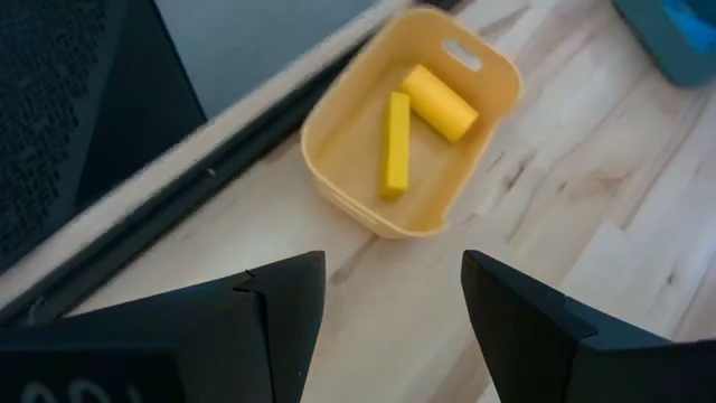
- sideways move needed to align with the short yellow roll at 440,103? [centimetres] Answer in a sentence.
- The left-right offset of the short yellow roll at 440,103 with respect to the end effector is 4.8 cm right.
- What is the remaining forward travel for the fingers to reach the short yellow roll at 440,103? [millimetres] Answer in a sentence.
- Depth-wise, along the approach, the short yellow roll at 440,103 lies in front of the fingers by 184 mm.
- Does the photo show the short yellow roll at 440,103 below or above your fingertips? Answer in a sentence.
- The short yellow roll at 440,103 appears above the fingertips in the photo.
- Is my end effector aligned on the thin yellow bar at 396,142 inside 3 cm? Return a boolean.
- true
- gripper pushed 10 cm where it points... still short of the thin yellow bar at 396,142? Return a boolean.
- true
